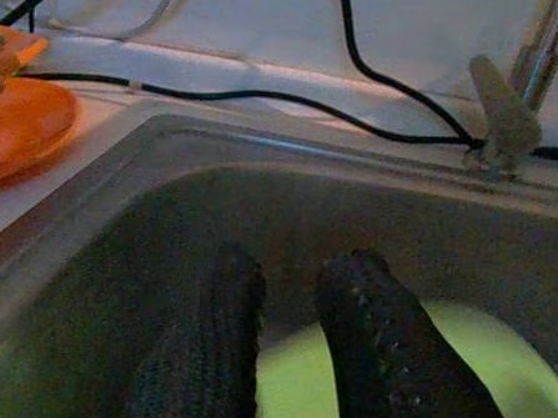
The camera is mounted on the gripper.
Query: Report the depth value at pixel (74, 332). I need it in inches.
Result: 8.5 inches.
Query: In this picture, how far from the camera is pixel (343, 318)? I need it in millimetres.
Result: 81 millimetres.
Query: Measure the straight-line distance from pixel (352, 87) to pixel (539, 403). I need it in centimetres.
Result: 27.6 centimetres.
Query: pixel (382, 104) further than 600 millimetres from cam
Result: No.
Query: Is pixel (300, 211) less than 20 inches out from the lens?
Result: Yes.
